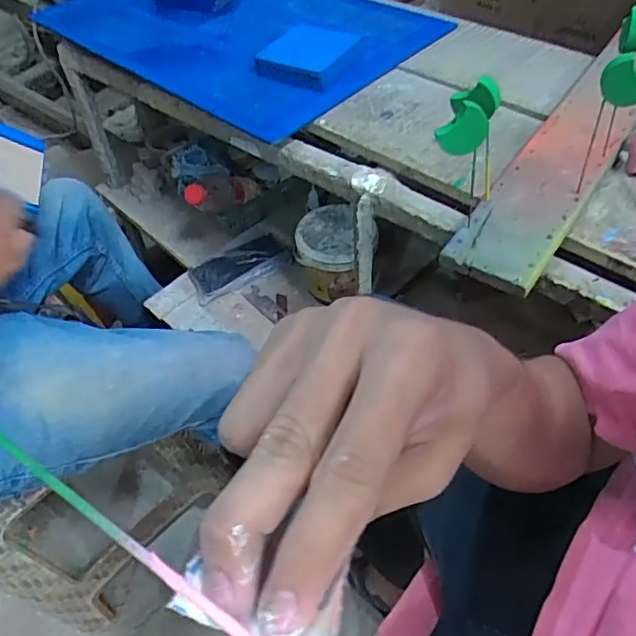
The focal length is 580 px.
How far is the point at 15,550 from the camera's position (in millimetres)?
722

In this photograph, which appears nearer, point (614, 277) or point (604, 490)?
point (604, 490)

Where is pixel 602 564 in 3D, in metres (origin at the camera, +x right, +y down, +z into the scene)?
(0.191, 0.165, 0.386)

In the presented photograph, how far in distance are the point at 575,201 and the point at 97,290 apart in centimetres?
74.8

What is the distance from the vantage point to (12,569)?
0.737m

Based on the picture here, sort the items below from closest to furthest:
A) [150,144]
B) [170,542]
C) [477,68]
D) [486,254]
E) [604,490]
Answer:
1. [604,490]
2. [486,254]
3. [477,68]
4. [170,542]
5. [150,144]

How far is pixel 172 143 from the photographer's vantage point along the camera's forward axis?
1.233 meters

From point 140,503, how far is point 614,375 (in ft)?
3.226

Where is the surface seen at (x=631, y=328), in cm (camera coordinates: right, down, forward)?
(19.3, 0.6, 35.4)

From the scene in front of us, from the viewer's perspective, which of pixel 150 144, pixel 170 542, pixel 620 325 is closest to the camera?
pixel 620 325

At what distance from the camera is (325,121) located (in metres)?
0.741

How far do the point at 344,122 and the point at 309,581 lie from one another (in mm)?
675

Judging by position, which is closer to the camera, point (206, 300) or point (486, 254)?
point (486, 254)

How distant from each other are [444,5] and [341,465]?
1624 millimetres

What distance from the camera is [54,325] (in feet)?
2.206

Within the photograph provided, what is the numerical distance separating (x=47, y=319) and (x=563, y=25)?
1388mm

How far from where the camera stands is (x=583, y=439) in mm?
375

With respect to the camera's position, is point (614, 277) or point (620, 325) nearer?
point (620, 325)

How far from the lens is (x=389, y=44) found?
848 millimetres

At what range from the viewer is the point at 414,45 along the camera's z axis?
33.74 inches

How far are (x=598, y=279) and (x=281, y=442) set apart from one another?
1.659ft

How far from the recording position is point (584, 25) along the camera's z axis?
4.735 feet

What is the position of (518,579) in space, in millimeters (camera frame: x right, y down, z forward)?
(142, 186, 409)
